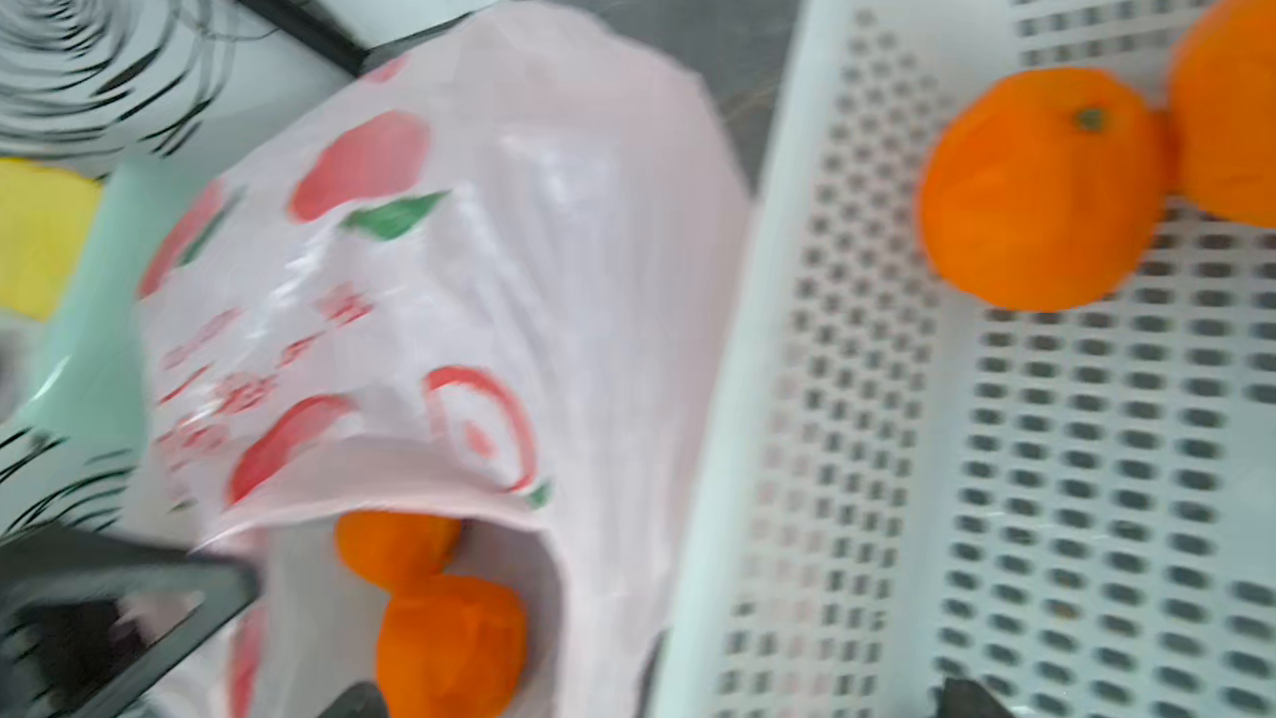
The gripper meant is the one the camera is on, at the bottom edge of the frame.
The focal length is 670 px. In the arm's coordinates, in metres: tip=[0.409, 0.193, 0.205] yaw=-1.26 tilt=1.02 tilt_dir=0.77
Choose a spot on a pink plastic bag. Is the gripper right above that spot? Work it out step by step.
Pink plastic bag: at (435, 308)
Where the gripper would land: (988, 672)
Error right in the picture ≈ -0.125 m
Error up in the picture ≈ 0.106 m
Picture right, in the arm's axes = (cos(yaw), sin(yaw)) = (cos(-1.26), sin(-1.26)) = (0.306, -0.952)
Picture up, in the arm's axes = (-sin(yaw), cos(yaw)) = (0.952, 0.306)
Move = error right × picture right + error up × picture up = -0.125 × (0.306, -0.952) + 0.106 × (0.952, 0.306) = (0.063, 0.151) m
Target = tip + move = (0.409, 0.193) + (0.063, 0.151) = (0.472, 0.344) m
Length of the move = √(0.063² + 0.151²) = 0.164 m
Lined up (within 0.02 m)? 0.164 ≥ 0.02, so no
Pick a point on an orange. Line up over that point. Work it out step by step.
Orange: at (1042, 191)
Where the gripper would land: (988, 672)
Error right in the picture ≈ 0.054 m
Error up in the picture ≈ 0.125 m
Picture right, in the arm's axes = (cos(yaw), sin(yaw)) = (cos(-1.26), sin(-1.26)) = (0.306, -0.952)
Picture up, in the arm's axes = (-sin(yaw), cos(yaw)) = (0.952, 0.306)
Move = error right × picture right + error up × picture up = 0.054 × (0.306, -0.952) + 0.125 × (0.952, 0.306) = (0.136, -0.013) m
Target = tip + move = (0.409, 0.193) + (0.136, -0.013) = (0.545, 0.180) m
Length of the move = √(0.136² + (-0.013)²) = 0.137 m
Already lined up (within 0.02 m)? 0.137 ≥ 0.02, so no
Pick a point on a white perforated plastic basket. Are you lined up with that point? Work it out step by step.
White perforated plastic basket: at (1250, 508)
Where the gripper would land: (988, 672)
Error right in the picture ≈ 0.085 m
Error up in the picture ≈ 0.044 m
Picture right, in the arm's axes = (cos(yaw), sin(yaw)) = (cos(-1.26), sin(-1.26)) = (0.306, -0.952)
Picture up, in the arm's axes = (-sin(yaw), cos(yaw)) = (0.952, 0.306)
Move = error right × picture right + error up × picture up = 0.085 × (0.306, -0.952) + 0.044 × (0.952, 0.306) = (0.068, -0.067) m
Target = tip + move = (0.409, 0.193) + (0.068, -0.067) = (0.477, 0.126) m
Length of the move = √(0.068² + (-0.067)²) = 0.095 m
Lined up (within 0.02 m)? 0.095 ≥ 0.02, so no
